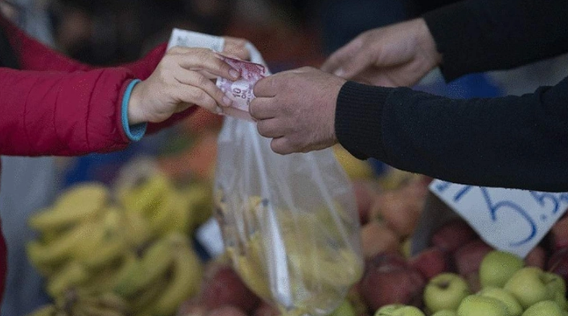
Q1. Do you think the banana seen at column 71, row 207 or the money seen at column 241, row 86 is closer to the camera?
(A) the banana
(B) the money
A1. B

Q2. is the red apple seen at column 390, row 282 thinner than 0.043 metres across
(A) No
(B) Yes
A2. A

